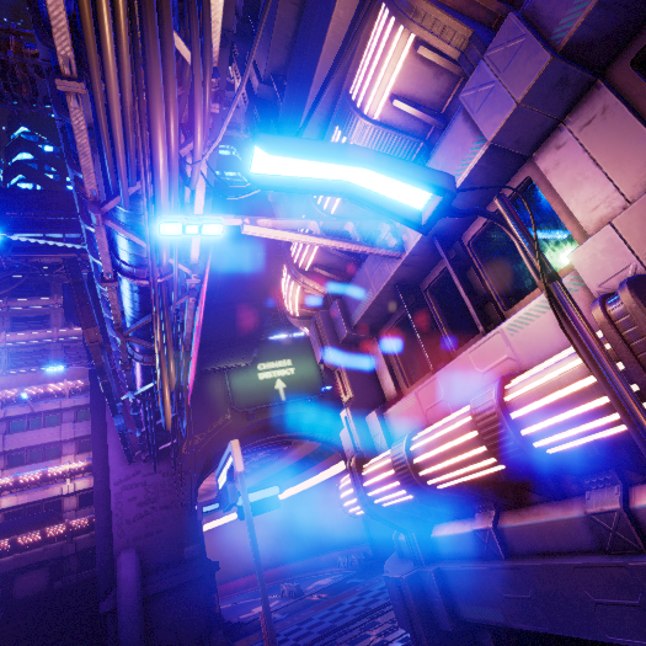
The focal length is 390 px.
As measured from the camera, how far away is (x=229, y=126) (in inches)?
859

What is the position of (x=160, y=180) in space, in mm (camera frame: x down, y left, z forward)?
(-1862, 2101, 5267)

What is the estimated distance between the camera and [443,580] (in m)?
5.61

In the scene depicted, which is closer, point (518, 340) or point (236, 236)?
point (518, 340)

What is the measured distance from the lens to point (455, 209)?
2746 mm

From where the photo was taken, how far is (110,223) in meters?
8.19

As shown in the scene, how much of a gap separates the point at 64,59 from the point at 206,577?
2461cm

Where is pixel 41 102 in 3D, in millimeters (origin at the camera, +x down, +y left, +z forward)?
(-9736, 12385, 18157)

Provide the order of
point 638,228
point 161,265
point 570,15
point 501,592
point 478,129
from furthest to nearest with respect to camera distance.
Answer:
point 161,265
point 501,592
point 478,129
point 570,15
point 638,228

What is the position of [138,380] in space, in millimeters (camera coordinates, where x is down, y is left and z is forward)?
(2327, 7364, 16355)

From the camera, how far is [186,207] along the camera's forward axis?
9.84 meters

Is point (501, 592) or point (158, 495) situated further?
point (158, 495)

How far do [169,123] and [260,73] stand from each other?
686cm

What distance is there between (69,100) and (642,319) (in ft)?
25.5

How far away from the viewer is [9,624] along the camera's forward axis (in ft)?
84.1

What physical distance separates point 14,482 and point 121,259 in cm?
3456

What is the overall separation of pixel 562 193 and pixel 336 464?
38143 mm

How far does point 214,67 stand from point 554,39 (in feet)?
16.3

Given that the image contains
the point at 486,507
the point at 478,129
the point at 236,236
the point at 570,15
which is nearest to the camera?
the point at 570,15

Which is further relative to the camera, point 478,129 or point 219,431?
point 219,431

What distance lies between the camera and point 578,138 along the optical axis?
3665mm

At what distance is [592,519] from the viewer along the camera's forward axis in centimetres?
369

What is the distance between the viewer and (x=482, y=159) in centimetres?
431
